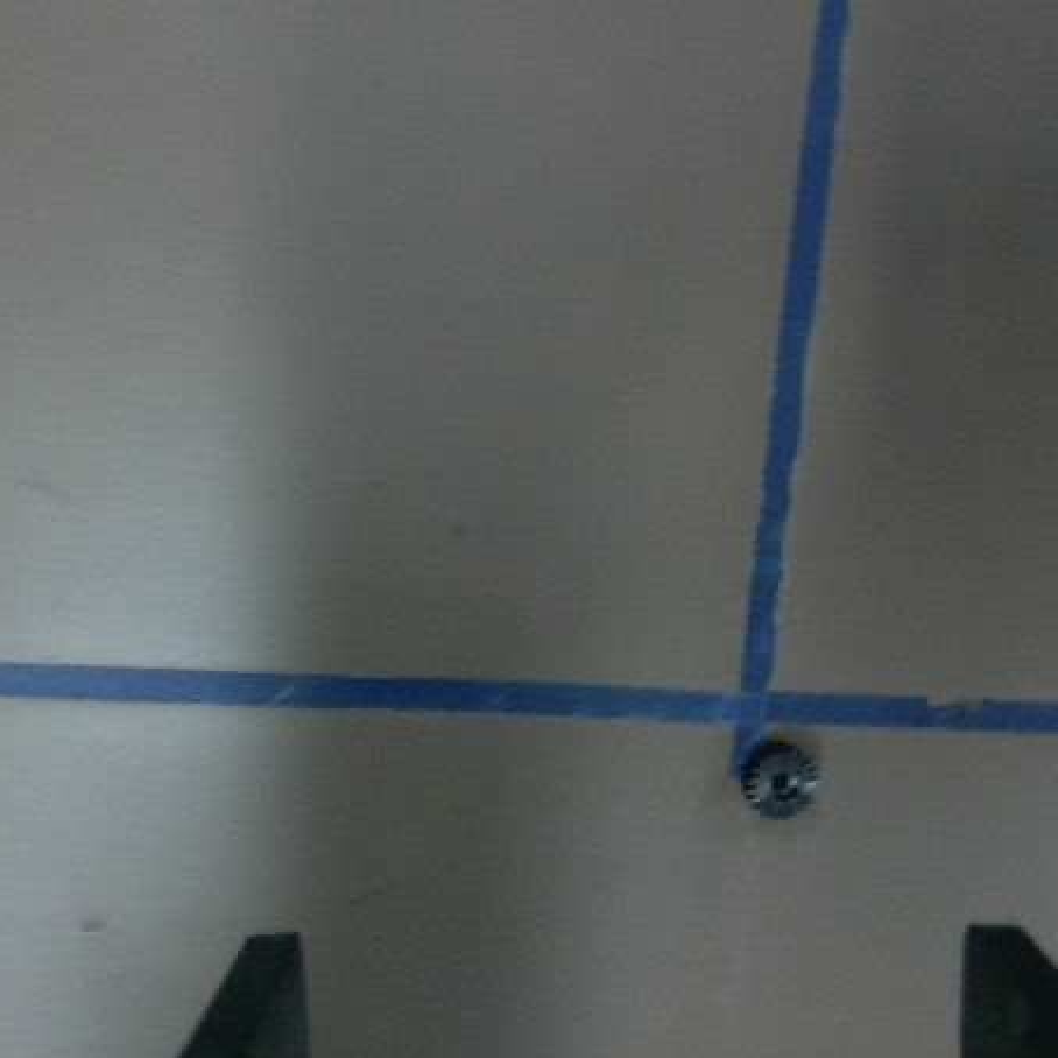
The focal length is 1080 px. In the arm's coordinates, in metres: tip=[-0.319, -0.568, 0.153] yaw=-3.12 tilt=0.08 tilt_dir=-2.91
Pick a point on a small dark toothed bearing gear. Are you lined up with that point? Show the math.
Small dark toothed bearing gear: pixel (781, 779)
Where the gripper would land: (543, 705)
Gap right in the picture ≈ 0.070 m
Gap up in the picture ≈ -0.025 m
Picture right, in the arm's axes = (cos(yaw), sin(yaw)) = (cos(-3.12), sin(-3.12)) = (-1.000, -0.022)
Picture up, in the arm's axes = (-sin(yaw), cos(yaw)) = (0.022, -1.000)
Move = gap right × picture right + gap up × picture up = 0.070 × (-1.000, -0.022) + (-0.025) × (0.022, -1.000) = (-0.071, 0.023) m
Goal = tip + move = (-0.319, -0.568) + (-0.071, 0.023) = (-0.390, -0.545) m
Distance to move = √((-0.071)² + 0.023²) = 0.075 m
Lined up (within 0.02 m)? 0.075 ≥ 0.02, so no
